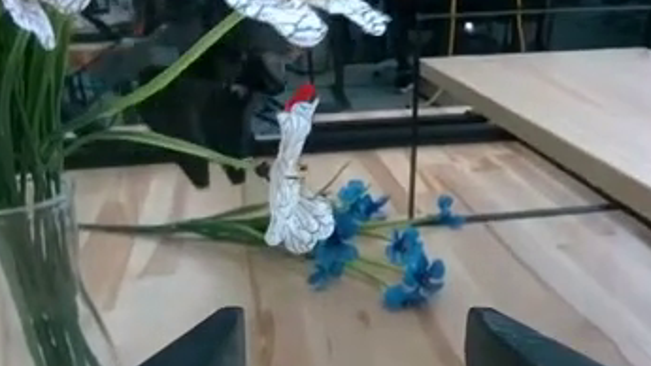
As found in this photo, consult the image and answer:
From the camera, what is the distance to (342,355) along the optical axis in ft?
1.215

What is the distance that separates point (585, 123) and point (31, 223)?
261 millimetres

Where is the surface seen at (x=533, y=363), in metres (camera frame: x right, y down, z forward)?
(0.028, 0.025, 0.083)

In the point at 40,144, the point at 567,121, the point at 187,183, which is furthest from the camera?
the point at 187,183

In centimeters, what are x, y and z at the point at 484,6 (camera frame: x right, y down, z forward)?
(98.0, -108.7, 393.7)

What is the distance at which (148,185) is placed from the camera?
65.2 centimetres

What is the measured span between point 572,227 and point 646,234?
0.190 ft

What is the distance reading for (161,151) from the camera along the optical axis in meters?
0.689

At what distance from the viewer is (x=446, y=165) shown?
27.33 inches

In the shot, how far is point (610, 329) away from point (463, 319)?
0.305 feet

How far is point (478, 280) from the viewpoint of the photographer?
45.5 cm

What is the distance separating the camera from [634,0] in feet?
13.157

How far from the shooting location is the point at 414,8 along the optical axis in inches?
152.22

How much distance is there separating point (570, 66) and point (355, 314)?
236 mm

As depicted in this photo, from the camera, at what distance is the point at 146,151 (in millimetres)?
713

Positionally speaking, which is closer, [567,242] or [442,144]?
[567,242]

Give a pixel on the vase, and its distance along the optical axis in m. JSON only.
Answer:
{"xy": [44, 308], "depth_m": 0.219}

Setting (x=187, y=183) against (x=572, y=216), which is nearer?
(x=572, y=216)
